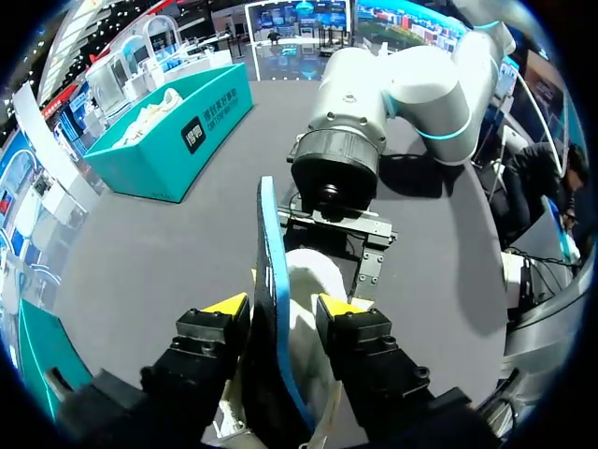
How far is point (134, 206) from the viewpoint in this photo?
1.063ft

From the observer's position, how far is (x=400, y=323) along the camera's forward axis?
0.621ft

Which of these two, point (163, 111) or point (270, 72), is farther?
point (270, 72)

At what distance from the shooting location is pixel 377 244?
167 millimetres

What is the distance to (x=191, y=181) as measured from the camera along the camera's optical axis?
1.084 feet

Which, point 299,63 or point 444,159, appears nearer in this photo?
point 444,159

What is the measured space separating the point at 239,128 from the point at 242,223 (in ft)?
0.91

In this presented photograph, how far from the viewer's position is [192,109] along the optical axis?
277mm

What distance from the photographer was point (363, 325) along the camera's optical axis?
0.242 feet

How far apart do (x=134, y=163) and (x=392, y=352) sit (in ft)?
1.22

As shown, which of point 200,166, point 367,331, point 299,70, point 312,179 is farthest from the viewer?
point 299,70

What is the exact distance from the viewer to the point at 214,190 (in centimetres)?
32.1

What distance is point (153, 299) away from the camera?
22.2 centimetres

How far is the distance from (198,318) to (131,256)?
1.000 ft

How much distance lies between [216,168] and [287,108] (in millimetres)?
273

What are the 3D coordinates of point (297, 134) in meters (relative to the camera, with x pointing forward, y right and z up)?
(0.393, 0.011, 0.191)

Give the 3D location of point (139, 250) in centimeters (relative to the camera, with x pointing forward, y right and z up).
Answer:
(26.7, -26.5, -4.6)
